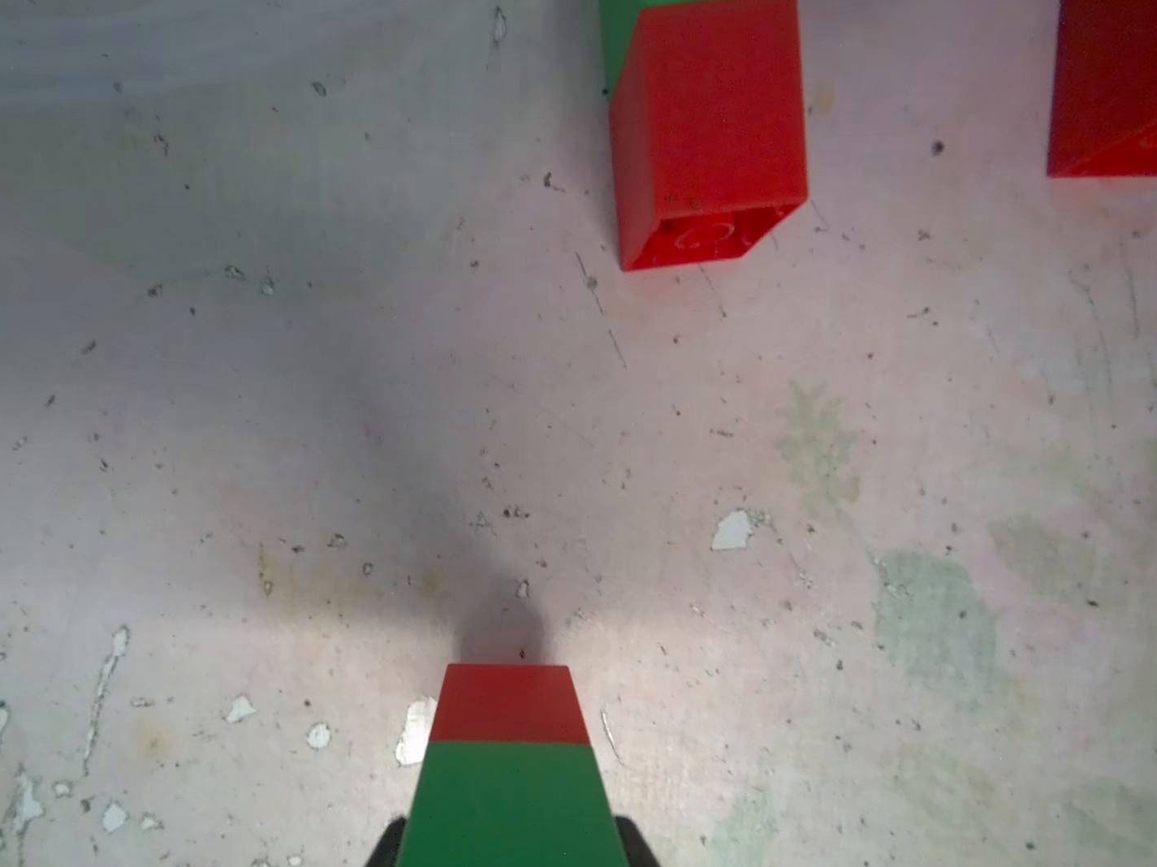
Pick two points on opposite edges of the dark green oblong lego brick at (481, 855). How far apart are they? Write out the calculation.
Real size ≈ 3.0 cm
Edge pixels: (398, 855), (624, 855)
Apparent size = 624 - 398 = 226 px
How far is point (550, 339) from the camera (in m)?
0.143
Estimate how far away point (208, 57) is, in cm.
13.4
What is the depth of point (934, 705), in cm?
15.6
